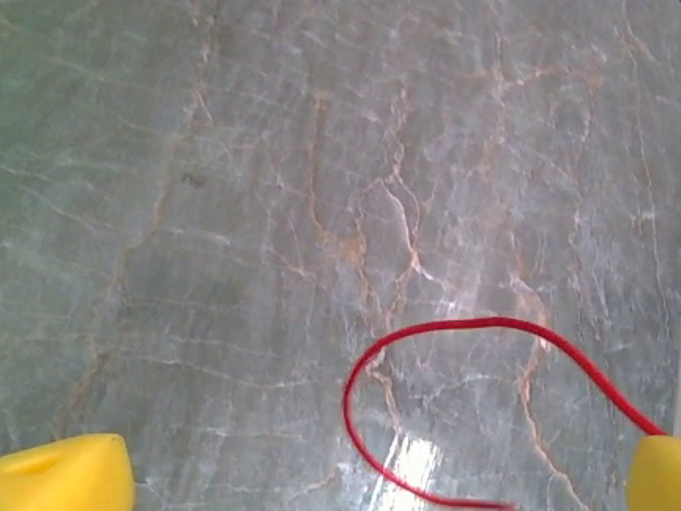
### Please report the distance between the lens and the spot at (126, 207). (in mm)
203 millimetres

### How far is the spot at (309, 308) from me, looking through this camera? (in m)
0.216 metres

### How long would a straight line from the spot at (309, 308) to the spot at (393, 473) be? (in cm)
6.2 centimetres

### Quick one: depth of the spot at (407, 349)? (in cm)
22.6 centimetres

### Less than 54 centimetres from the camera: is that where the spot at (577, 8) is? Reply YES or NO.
YES

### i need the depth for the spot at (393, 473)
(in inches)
8.1 inches

